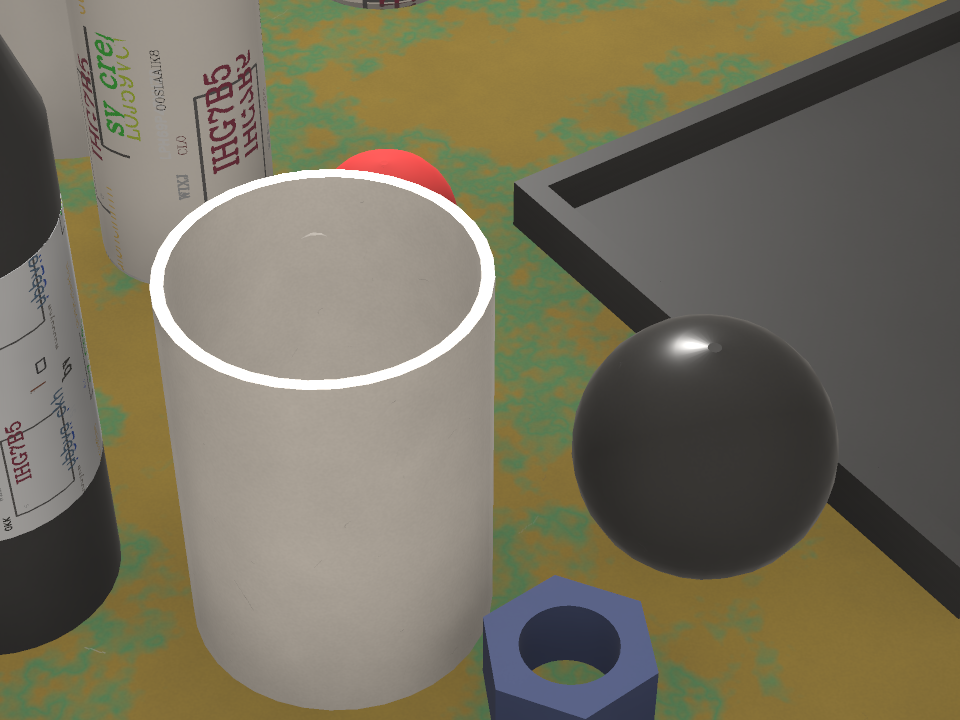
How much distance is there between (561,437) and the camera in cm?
56.3

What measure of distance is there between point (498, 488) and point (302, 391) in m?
0.136

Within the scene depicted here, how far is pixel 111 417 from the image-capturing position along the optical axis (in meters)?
0.569

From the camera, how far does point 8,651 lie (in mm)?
505

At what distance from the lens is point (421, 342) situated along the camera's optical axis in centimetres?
50.2

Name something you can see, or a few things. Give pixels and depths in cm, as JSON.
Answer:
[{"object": "nut", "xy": [573, 636], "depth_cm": 49.8}]

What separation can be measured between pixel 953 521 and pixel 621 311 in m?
0.118

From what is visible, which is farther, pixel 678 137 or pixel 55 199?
pixel 678 137

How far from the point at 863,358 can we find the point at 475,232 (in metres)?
0.167

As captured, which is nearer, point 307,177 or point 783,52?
point 307,177

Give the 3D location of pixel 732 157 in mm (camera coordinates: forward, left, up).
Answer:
(655, -81, 65)

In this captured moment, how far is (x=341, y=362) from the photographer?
515 millimetres

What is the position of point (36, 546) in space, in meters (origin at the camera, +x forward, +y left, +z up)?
(0.486, 0.106, -0.045)

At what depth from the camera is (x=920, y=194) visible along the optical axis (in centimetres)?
64.0

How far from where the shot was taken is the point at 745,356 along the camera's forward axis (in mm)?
490

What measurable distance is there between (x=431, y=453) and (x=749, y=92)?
25.6 cm

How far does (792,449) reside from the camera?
1.591 ft
